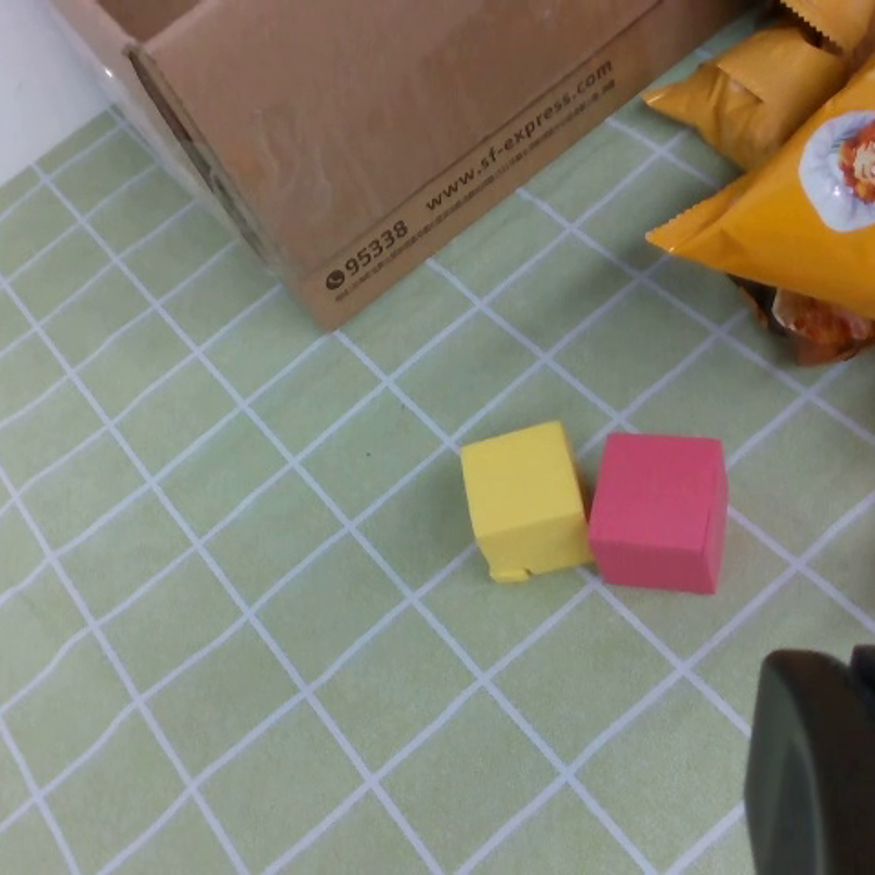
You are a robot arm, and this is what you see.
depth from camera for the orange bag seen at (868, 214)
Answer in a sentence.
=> Relative to the camera, the orange bag seen at (868, 214) sits at a depth of 31.3 cm.
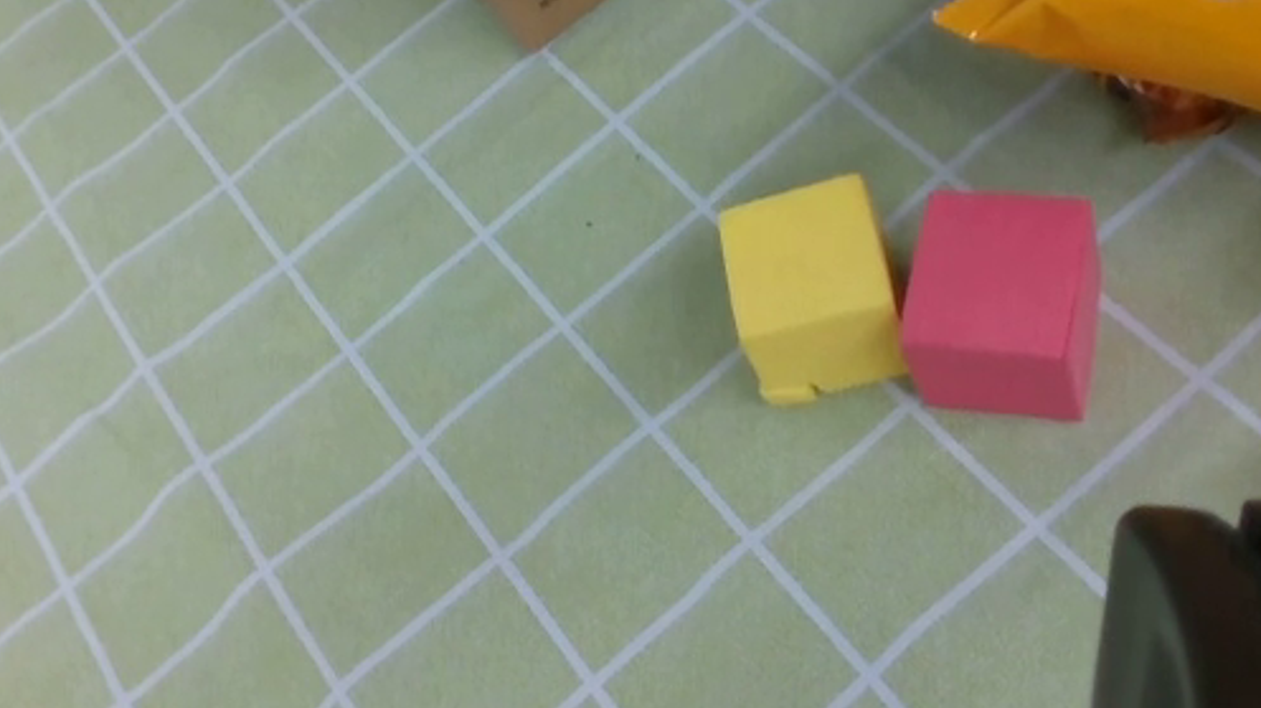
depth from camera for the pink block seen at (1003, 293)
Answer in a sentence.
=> Relative to the camera, the pink block seen at (1003, 293) sits at a depth of 32.3 cm.
